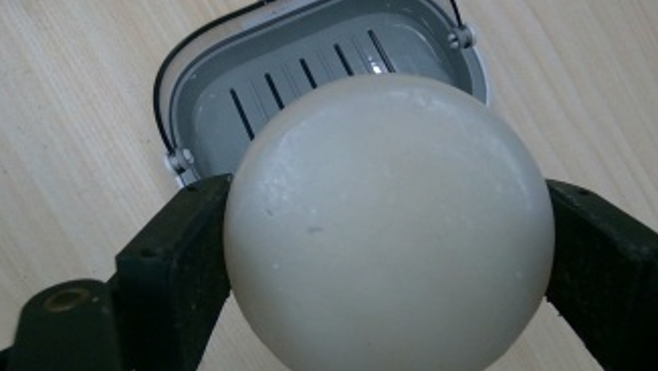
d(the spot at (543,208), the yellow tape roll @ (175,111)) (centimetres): yellow tape roll not visible
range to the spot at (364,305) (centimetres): 8.0
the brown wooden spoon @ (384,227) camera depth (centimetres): brown wooden spoon not found
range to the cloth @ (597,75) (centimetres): no cloth in this image
